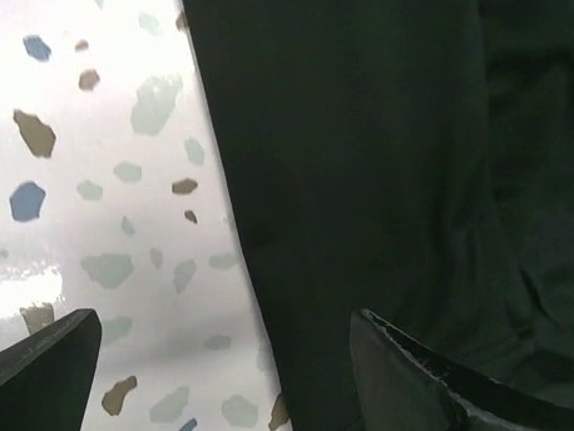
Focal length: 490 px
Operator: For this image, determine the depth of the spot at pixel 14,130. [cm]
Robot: 17.4 cm
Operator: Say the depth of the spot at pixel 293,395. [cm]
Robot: 21.4 cm
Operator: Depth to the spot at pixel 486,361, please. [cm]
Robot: 22.6 cm
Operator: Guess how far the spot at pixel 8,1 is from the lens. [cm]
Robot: 16.9 cm
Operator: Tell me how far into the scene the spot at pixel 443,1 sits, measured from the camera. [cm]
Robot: 20.9 cm
